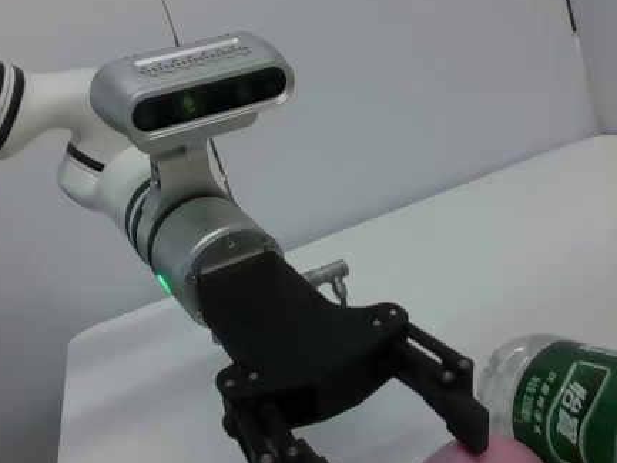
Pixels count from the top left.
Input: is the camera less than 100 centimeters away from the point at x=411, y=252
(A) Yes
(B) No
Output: A
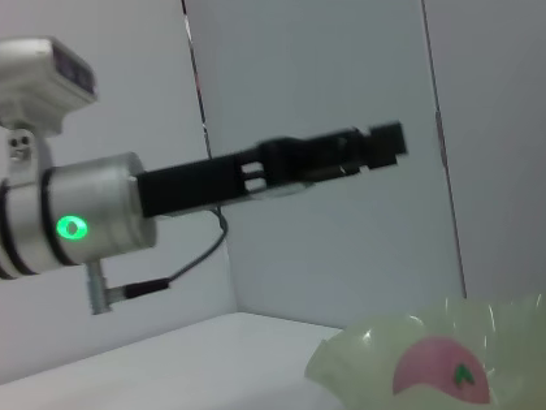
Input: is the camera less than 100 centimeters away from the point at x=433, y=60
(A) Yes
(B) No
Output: A
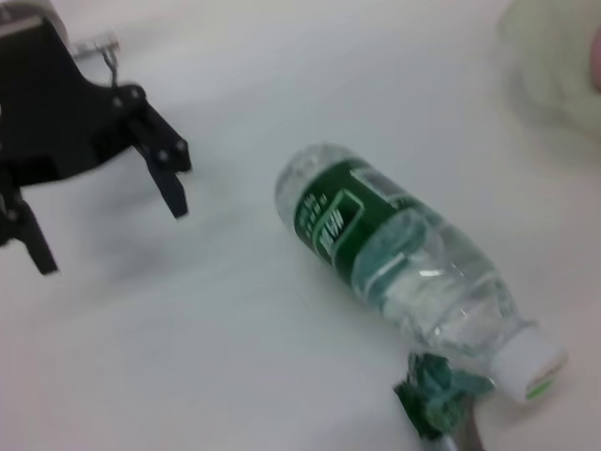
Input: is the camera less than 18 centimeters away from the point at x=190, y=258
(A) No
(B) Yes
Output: A
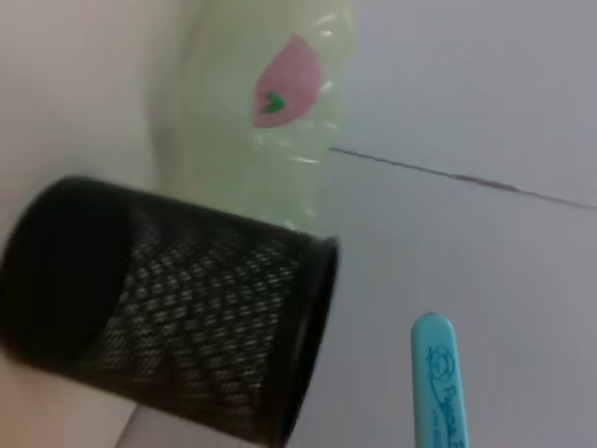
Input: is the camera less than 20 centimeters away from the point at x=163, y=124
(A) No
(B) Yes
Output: A
